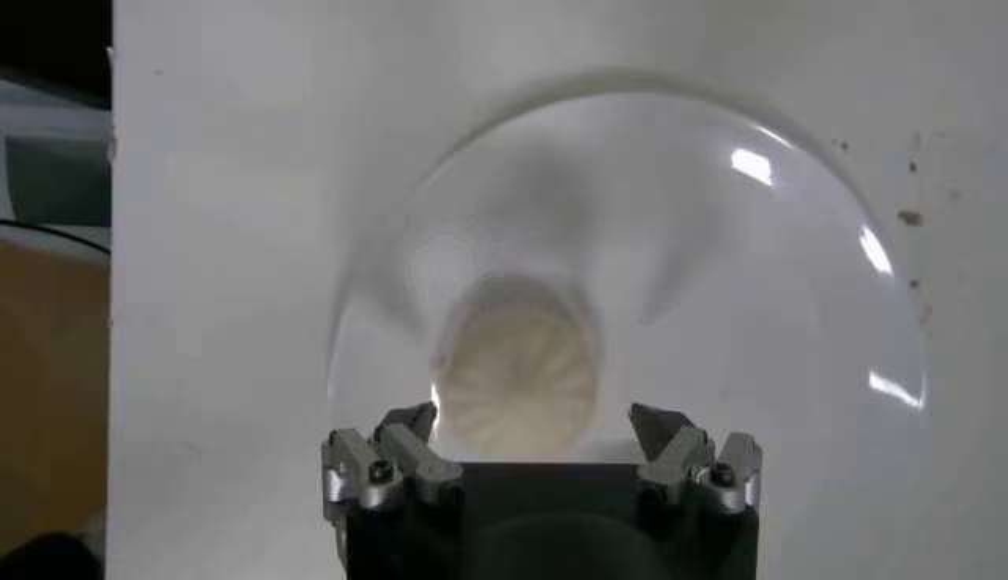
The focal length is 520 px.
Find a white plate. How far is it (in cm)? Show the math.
Pixel: (635, 197)
Edges: (389, 215), (927, 407)
Size in the image = √((927 - 389)² + (407 - 215)²) = 571 px
Real size ≈ 31.0 cm
Depth = focal length · real size / size in the image = 520 · 31.0 / 571 = 28.2 cm
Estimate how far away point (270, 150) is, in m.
0.276
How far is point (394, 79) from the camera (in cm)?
27.8
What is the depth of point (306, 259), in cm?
27.8
